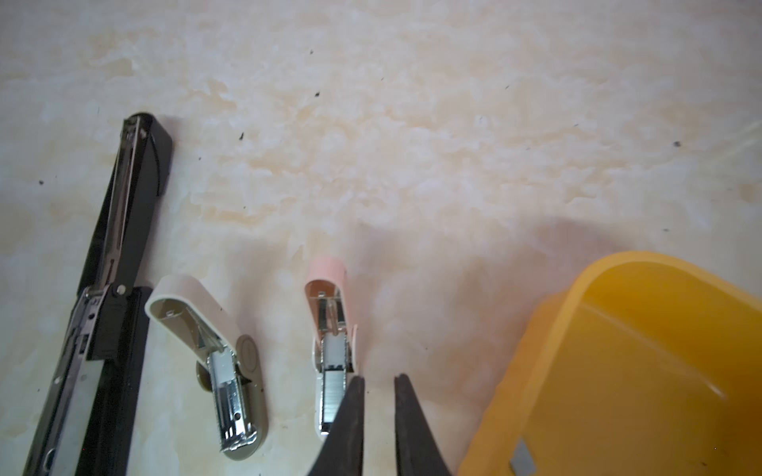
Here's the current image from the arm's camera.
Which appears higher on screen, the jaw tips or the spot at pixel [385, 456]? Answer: The jaw tips
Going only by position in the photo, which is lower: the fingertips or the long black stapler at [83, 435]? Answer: The long black stapler at [83, 435]
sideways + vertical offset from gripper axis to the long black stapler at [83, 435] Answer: 171 millimeters to the left, 78 millimeters down
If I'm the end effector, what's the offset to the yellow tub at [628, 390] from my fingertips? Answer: 162 millimeters to the right, 71 millimeters down, 48 millimeters forward
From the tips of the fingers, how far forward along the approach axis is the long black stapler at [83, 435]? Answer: Approximately 30 millimeters
